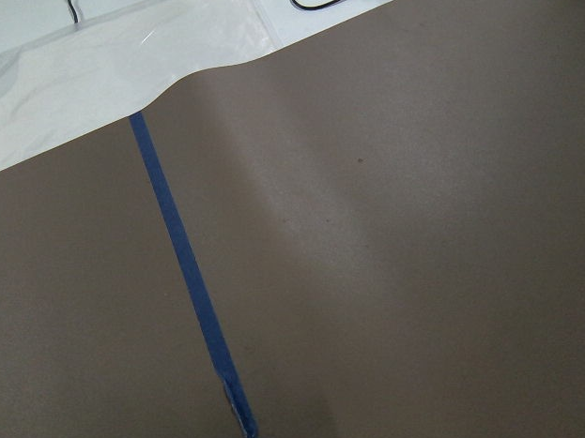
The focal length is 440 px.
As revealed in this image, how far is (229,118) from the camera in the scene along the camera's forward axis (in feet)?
0.99

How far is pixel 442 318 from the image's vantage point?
0.22 meters

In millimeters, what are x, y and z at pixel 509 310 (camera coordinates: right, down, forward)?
(110, 47, 221)

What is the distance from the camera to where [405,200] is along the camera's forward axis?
257 mm

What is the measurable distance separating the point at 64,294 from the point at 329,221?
164 mm

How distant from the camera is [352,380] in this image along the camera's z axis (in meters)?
0.22

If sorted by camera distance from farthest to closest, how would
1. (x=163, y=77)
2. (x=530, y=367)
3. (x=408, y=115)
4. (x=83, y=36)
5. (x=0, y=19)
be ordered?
(x=0, y=19) → (x=83, y=36) → (x=163, y=77) → (x=408, y=115) → (x=530, y=367)

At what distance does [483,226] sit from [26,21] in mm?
604

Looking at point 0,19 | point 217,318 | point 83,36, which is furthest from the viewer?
point 0,19

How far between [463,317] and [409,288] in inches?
1.17

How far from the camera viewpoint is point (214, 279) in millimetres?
251

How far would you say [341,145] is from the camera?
28.1 centimetres

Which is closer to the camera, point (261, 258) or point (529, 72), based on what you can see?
point (261, 258)

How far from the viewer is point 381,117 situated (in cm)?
28.7

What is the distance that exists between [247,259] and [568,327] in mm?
169

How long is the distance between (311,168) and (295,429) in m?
0.15

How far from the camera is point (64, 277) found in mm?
265

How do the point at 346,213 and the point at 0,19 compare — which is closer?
the point at 346,213

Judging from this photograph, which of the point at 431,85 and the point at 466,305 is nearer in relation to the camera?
the point at 466,305

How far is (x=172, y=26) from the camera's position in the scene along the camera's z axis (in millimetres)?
514

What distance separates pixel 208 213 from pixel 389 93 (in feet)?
0.47

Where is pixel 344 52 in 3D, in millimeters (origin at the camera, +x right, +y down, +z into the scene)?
(37, -121, 317)

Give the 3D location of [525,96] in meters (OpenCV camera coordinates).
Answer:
(0.149, -0.079, 0.279)
